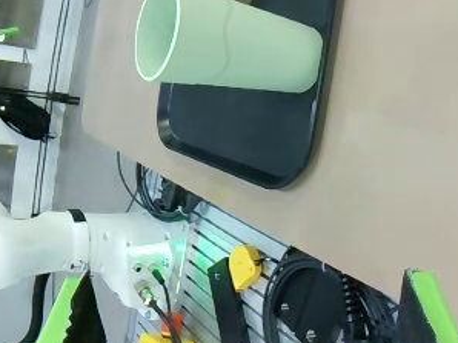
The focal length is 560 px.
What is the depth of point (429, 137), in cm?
40.6
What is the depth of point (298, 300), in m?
0.71
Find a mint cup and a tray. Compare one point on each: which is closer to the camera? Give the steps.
Mint cup: pixel (199, 37), depth ~ 42.9 cm
Tray: pixel (257, 134), depth ~ 59.3 cm
Compare the depths: 42.9 < 59.3
Answer: mint cup
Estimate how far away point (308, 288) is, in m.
0.69
